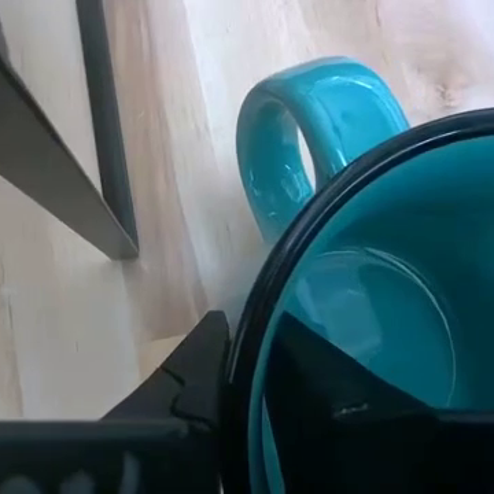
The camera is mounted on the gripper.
- A cursor meant for the teal mug located at <448, 262> was placed on the handle located at <328, 98> by mistake. Which direction, as seen in this photo, corrects it: left or right?
= right
- In a pixel editor, which arrow, right or left, would you hold to drag a marker placed on the handle located at <328, 98> over to the teal mug located at <448, 262>?
= right
- Suppose the picture is drawn on a screen starting at its top row. Which shows up first, the teal mug located at <448, 262> or the handle located at <328, 98>?
= the handle
